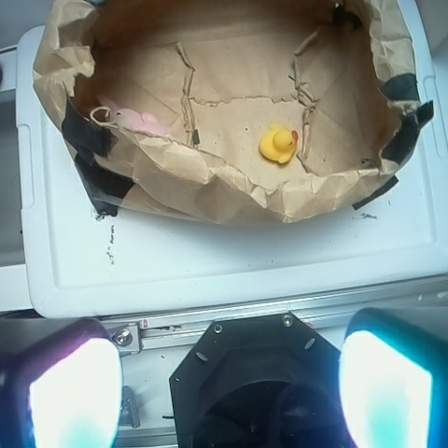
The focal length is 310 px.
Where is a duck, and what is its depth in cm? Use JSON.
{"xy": [279, 142], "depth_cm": 26.7}
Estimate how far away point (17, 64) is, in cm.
29.9
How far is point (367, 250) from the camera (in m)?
0.28
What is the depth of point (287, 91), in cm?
29.0
